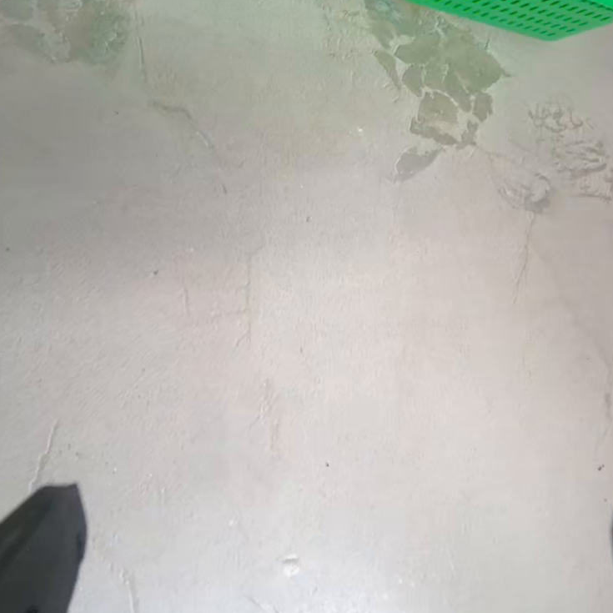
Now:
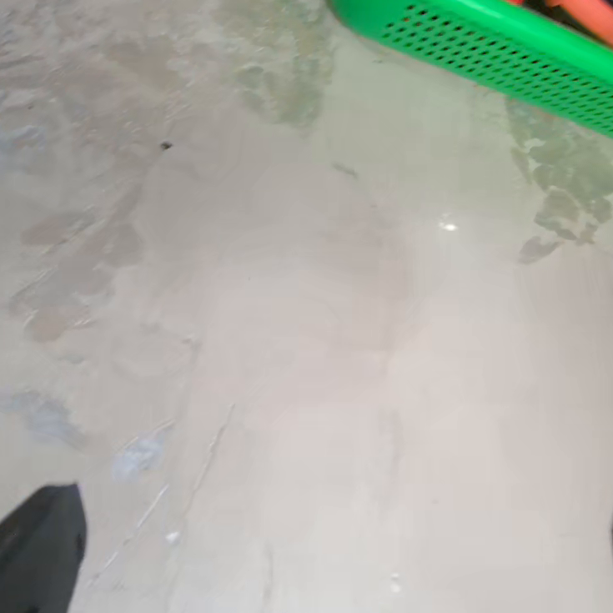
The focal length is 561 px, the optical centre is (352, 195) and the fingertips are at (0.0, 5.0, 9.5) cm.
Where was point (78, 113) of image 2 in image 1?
out of view
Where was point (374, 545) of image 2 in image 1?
[261, 532]
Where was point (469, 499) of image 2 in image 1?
[368, 452]
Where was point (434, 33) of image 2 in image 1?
out of view
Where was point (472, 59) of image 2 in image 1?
out of view
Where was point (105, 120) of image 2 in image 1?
out of view
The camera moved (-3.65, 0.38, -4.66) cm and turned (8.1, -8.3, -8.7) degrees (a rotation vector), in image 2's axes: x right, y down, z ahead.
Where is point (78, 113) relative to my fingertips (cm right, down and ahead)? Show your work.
Same point in image 1: out of view, so can't triangulate
Depth ~ 25.7 cm
Right of the camera ~ -12.5 cm
Down from the camera ~ -3.5 cm
From the fingertips = (right, down, depth) - fingertips = (-12.5, -3.5, 25.7) - (0.0, 5.0, 9.5) = (-12.5, -8.5, 16.2) cm
Would closing now pinch that exact spot? no
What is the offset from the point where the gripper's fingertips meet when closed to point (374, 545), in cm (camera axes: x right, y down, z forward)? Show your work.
Same point in image 1: (261, 532)
Lens distortion: small
Without the rotation = (261, 532) rotated by (-8.1, 8.3, 8.7) degrees = (278, 628)
Parallax in x = 278 - 374 = -96 px
Pixels from centre = 278 - 352 = -74 px
Depth = (focal length * move right - pixels from centre * move ahead) / parallax = (561 * (-3.65) - (-74) * (-4.66)) / (-96) = (-2047.65 - 344.84) / (-96) = -2392.49 / (-96) = 24.9 cm
Right of the camera ~ 1.0 cm
Down from the camera ~ 14.5 cm
From the fingertips = (right, down, depth) - fingertips = (1.0, 14.5, 24.9) - (0.0, 5.0, 9.5) = (1.0, 9.5, 15.4) cm
Would closing now pinch that exact spot? no
